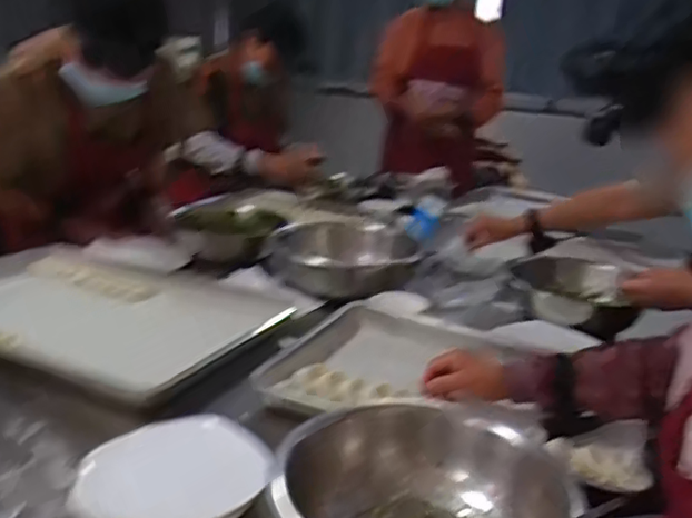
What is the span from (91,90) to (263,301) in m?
0.531

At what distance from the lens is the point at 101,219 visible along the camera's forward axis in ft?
4.910

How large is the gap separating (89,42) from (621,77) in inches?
38.45

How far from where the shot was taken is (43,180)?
141.9 cm

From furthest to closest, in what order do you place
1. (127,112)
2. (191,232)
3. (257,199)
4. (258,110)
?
1. (258,110)
2. (257,199)
3. (191,232)
4. (127,112)

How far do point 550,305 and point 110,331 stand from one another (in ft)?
2.684

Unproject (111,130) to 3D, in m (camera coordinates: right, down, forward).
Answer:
(-0.481, -0.264, 1.403)

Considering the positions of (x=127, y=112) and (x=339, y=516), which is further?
(x=127, y=112)

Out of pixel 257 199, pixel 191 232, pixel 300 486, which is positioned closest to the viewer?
pixel 300 486

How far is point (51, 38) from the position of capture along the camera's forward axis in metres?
1.278

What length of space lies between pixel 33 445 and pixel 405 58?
2.151 metres

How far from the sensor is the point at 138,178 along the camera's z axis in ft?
4.922

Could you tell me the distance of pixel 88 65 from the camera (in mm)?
1277

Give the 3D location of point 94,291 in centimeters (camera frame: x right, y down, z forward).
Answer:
(-48.5, 6.3, 131.5)

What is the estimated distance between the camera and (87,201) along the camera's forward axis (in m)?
1.469

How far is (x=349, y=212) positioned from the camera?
6.642 feet

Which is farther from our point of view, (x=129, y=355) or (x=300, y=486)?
(x=129, y=355)

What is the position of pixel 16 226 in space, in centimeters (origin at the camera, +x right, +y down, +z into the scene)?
(-69.8, -6.9, 144.6)

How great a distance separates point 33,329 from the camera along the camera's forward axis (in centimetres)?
126.6

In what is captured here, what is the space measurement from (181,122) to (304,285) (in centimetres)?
108.0

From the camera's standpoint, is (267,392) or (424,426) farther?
(267,392)

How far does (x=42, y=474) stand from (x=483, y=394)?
0.569m

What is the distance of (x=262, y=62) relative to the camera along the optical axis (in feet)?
7.530
